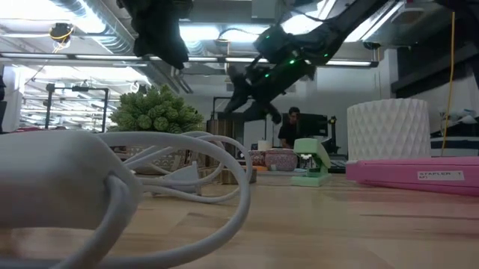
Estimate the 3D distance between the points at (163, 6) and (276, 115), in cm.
33.2
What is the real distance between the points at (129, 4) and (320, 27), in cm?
35.3
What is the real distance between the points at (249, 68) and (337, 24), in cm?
20.0
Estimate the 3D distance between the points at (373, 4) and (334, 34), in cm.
8.9
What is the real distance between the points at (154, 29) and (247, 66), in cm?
25.5
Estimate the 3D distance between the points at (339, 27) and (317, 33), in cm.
4.4
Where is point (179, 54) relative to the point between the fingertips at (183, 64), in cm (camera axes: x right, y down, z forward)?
-0.2, -1.0, -2.1
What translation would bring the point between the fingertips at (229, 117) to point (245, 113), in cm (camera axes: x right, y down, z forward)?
3.8, -1.2, 0.7
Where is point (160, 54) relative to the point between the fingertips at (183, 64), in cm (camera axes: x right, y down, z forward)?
-4.0, -1.8, 0.1
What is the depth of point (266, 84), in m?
0.531
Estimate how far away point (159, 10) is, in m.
0.362
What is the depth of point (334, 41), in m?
0.479
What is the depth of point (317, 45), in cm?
48.1
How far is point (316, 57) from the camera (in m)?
0.501
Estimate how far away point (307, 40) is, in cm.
48.6
